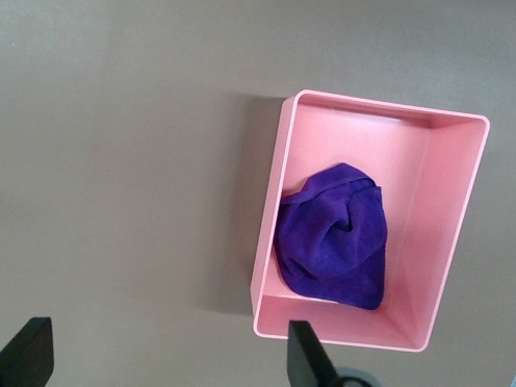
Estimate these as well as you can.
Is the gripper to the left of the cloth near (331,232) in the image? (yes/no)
Yes
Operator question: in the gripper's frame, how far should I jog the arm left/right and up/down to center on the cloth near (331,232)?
Right by 197 millimeters / down by 57 millimeters
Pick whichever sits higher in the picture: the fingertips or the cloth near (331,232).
The cloth near (331,232)
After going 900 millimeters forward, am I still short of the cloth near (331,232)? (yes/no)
No
